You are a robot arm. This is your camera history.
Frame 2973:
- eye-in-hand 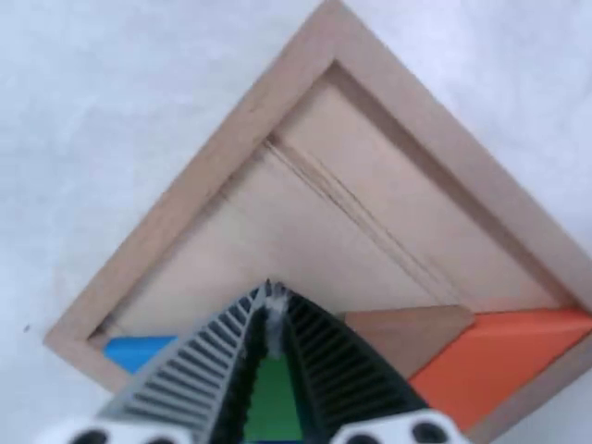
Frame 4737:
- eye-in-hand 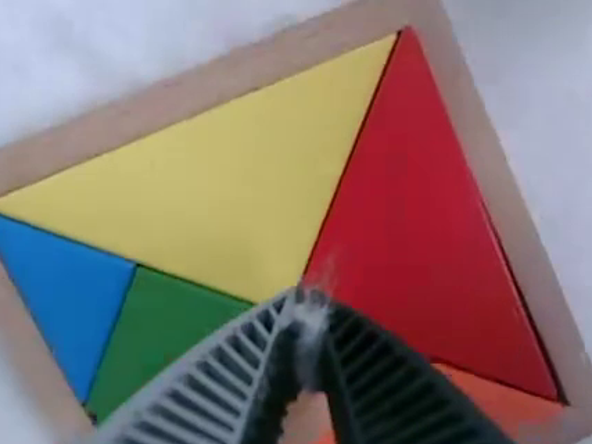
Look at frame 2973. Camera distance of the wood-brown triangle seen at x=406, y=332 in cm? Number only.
12.1
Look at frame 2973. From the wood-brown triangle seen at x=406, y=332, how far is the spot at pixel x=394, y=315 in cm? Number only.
0.6
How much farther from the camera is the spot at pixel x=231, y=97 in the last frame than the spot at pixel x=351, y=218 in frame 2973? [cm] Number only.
2.5
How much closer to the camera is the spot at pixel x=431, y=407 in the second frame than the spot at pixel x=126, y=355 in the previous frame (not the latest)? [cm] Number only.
3.2
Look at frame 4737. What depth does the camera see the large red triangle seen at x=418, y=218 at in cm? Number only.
14.5
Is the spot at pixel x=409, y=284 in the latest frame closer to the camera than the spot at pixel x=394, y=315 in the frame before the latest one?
nope
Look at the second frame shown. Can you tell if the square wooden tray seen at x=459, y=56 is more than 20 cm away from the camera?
nope
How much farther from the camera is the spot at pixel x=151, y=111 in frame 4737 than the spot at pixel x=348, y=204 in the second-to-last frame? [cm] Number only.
2.7
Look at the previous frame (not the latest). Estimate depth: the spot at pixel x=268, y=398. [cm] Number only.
13.3
